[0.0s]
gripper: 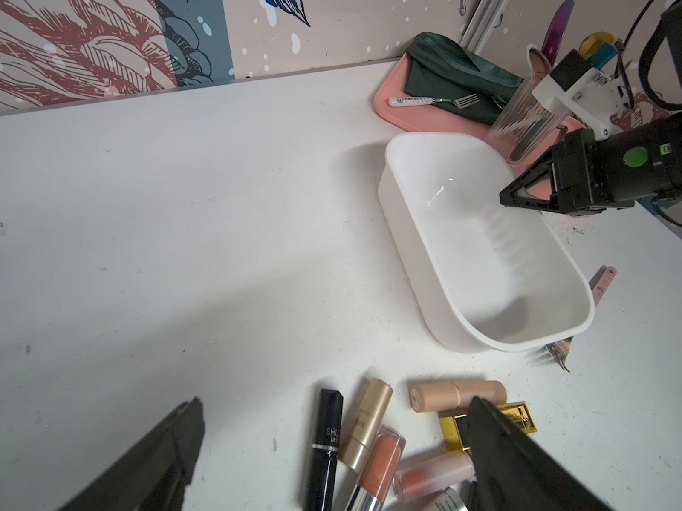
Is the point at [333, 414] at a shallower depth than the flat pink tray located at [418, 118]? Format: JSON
{"value": true}
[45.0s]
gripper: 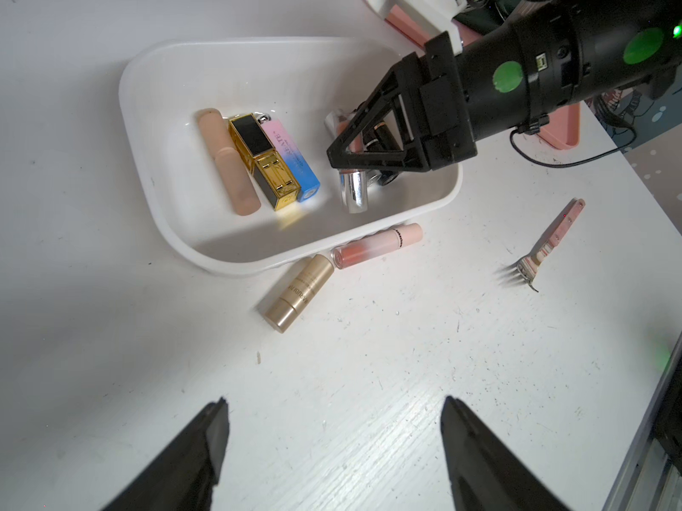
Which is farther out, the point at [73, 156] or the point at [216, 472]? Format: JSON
{"value": "point at [73, 156]"}
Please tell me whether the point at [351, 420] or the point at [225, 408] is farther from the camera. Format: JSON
{"value": "point at [351, 420]"}
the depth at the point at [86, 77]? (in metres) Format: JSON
{"value_m": 0.228}
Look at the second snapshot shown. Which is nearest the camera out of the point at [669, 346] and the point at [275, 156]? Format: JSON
{"value": "point at [275, 156]"}
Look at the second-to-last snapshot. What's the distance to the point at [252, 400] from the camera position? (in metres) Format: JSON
{"value_m": 0.232}
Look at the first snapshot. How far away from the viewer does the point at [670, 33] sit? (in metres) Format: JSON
{"value_m": 0.184}
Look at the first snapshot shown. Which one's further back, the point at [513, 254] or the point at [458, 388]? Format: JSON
{"value": "point at [513, 254]"}
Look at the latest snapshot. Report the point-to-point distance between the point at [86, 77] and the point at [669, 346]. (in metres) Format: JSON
{"value_m": 0.713}
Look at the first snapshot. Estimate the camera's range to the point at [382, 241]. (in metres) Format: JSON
{"value_m": 0.336}
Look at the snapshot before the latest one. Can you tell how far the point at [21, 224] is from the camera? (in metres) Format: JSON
{"value_m": 0.257}
